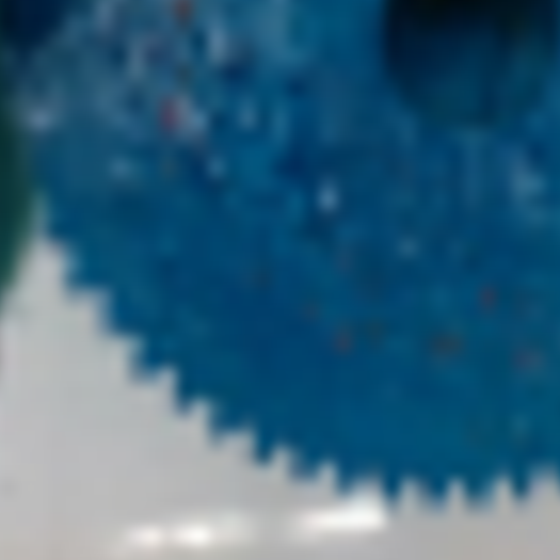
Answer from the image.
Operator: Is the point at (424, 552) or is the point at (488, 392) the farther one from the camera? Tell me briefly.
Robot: The point at (424, 552) is farther.
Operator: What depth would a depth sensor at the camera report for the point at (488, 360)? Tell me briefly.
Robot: It's 4.6 inches away.
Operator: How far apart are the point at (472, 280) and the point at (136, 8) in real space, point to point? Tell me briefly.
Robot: It comes to 1.6 inches.
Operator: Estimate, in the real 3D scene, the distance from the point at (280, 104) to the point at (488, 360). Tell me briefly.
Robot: Estimated: 1.3 inches.
